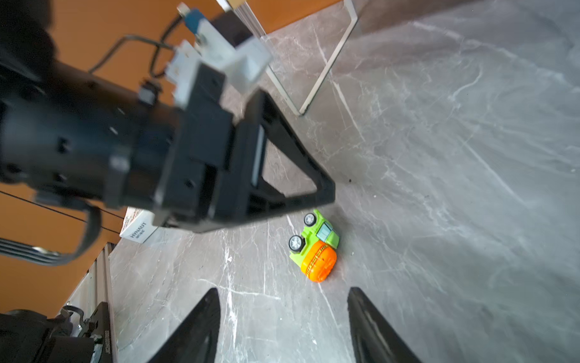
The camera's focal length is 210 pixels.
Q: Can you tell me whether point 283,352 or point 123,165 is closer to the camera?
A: It's point 123,165.
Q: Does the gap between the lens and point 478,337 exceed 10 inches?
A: no
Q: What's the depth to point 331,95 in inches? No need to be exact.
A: Roughly 12 inches.
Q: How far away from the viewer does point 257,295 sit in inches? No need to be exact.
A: 9 inches from the camera.
